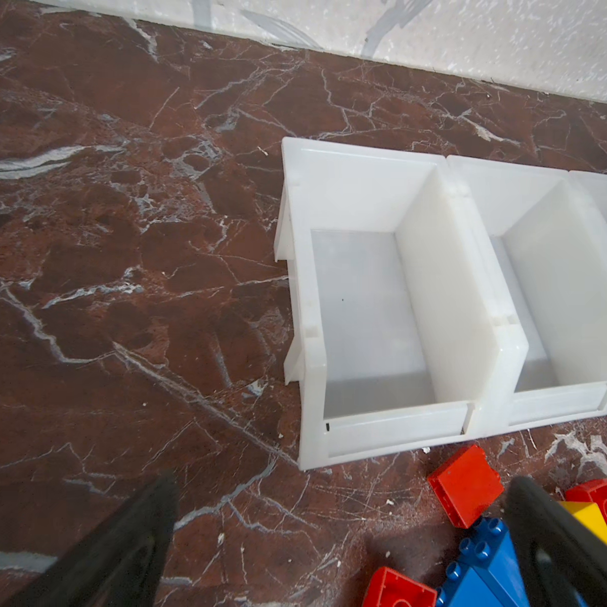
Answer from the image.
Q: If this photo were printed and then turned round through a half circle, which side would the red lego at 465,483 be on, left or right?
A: Left.
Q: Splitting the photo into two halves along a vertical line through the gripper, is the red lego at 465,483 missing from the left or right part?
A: Left.
